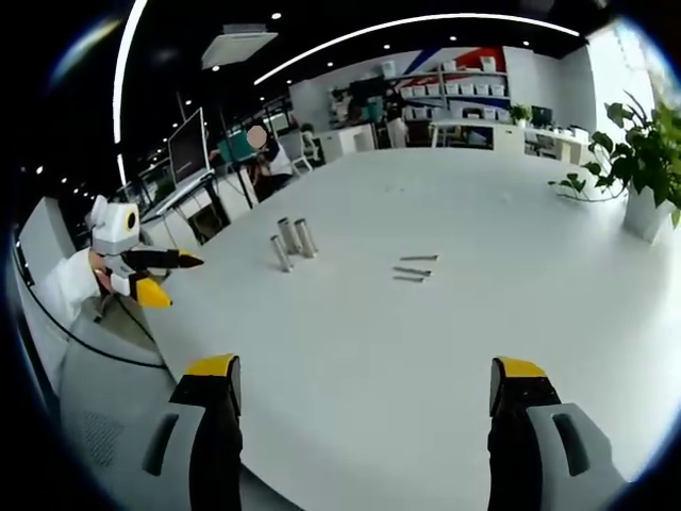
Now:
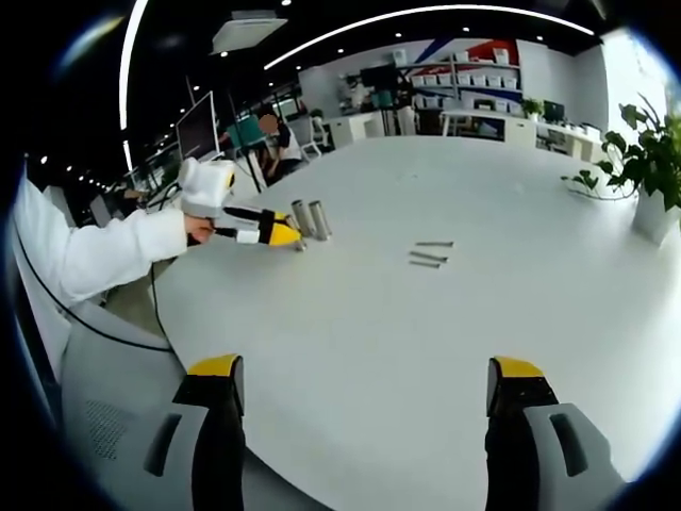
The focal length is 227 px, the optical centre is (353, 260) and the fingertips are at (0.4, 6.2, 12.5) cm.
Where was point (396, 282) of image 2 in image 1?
[381, 297]
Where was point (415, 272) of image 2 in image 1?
[401, 286]
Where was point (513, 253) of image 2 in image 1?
[500, 262]
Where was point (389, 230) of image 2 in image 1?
[375, 245]
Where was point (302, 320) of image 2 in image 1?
[290, 337]
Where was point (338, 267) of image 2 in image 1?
[325, 284]
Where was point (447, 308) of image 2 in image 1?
[432, 321]
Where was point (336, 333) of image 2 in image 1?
[324, 349]
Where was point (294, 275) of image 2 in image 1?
[282, 292]
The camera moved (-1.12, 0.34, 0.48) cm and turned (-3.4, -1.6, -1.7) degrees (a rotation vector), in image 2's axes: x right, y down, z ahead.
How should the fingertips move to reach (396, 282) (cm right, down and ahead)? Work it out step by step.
In image 1: (381, 297)
Lens distortion: small
Without the rotation = (381, 297) rotated by (3.4, 1.6, 1.7) degrees = (386, 284)
Shift in x = 386 - 396 = -10 px
Pixels from centre = 386 - 353 = 33 px
Depth = (focal length * move right - pixels from centre * move ahead) / shift = (227 * (-1.12) - 33 * 0.48) / (-10) = (-254.24 - 15.84) / (-10) = -270.08 / (-10) = 27.0 cm
Right of the camera = (x - centre x) * depth / focal length = (396 - 353) * 27.0 / 227 = 5.1 cm
Down from the camera = (y - centre y) * depth / focal length = (282 - 260) * 27.0 / 227 = 2.6 cm
From the fingertips = (right, down, depth) - fingertips = (5.1, 2.6, 27.0) - (0.4, 6.2, 12.5) = (4.7, -3.6, 14.5) cm
Between the fingers? no
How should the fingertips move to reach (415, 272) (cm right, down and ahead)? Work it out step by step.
In image 1: (401, 286)
Lens distortion: small
Without the rotation = (401, 286) rotated by (3.4, 1.6, 1.7) degrees = (407, 274)
Shift in x = 407 - 415 = -8 px, too small to triangulate
Depth ≈ 27.2 cm
Right of the camera ≈ 7.6 cm
Down from the camera ≈ 1.4 cm
From the fingertips = (right, down, depth) - fingertips = (7.6, 1.4, 27.2) - (0.4, 6.2, 12.5) = (7.2, -4.8, 14.7) cm
Between the fingers? no
